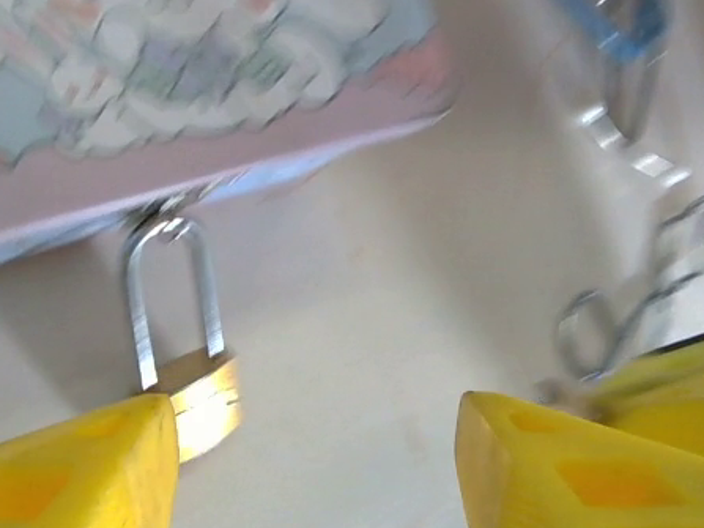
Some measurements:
<question>quick one: in the image, would the padlock at x=188, y=399 go down or up to get to the pale blue cartoon tin at x=118, y=54?</question>
<answer>up</answer>
<question>Spatially speaking, is the padlock at x=188, y=399 on the right-hand side of the gripper?</question>
<answer>no</answer>
<question>Could you check whether the gripper is right or left of the pale blue cartoon tin at x=118, y=54 in this image?</question>
<answer>right</answer>
